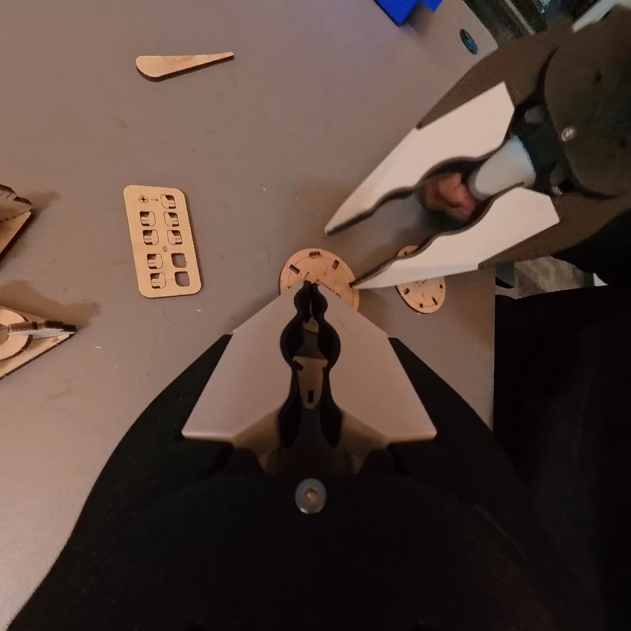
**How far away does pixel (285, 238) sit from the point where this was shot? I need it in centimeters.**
The depth is 15.6 cm.

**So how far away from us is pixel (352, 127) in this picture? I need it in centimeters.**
The camera is 20.2 cm from pixel (352, 127).

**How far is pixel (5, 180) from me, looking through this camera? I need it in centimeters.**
Close to 10.4 cm.

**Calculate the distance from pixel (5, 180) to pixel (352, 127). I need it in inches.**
I get 7.9 in.

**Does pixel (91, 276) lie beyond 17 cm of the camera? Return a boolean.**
false

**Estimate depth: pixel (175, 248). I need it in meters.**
About 0.124 m from the camera.

